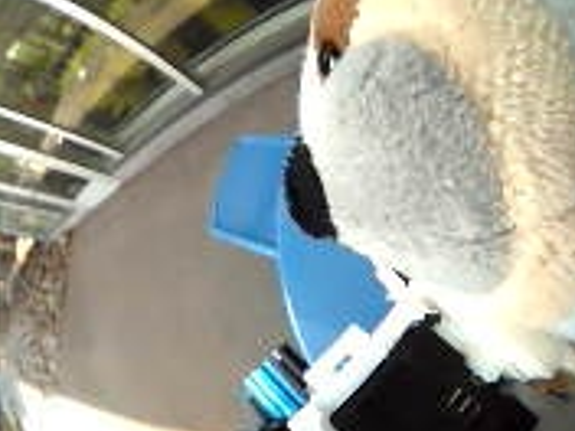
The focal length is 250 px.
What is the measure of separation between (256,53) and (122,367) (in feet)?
9.358

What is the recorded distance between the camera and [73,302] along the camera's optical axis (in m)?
2.479

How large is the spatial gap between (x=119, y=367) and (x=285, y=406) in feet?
7.534

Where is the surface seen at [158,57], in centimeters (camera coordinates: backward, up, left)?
(-131.3, 104.8, 77.7)

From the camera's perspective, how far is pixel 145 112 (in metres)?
1.799

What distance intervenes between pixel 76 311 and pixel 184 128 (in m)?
2.788

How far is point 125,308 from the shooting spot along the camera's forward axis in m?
1.869

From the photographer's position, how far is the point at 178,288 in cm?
162.5

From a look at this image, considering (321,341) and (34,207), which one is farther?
(34,207)

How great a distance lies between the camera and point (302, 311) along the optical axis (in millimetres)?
460

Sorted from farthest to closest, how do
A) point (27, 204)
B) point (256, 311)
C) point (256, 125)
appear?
point (27, 204)
point (256, 125)
point (256, 311)

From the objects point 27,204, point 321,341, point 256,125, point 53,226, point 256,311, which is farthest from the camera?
point 53,226

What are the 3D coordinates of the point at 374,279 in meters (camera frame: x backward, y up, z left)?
(-0.418, -0.108, -0.154)

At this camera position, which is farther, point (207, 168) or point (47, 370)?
point (47, 370)

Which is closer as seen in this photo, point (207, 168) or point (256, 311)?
point (256, 311)

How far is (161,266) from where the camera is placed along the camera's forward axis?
1758mm

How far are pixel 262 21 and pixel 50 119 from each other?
183.6 centimetres

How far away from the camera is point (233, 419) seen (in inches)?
46.20

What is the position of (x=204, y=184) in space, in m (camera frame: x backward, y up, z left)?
(-1.753, 0.239, 0.603)

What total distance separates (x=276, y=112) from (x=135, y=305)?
1932 mm

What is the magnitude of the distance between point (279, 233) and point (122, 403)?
258.2 cm

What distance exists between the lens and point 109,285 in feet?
6.818

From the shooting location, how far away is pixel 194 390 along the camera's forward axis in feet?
4.412
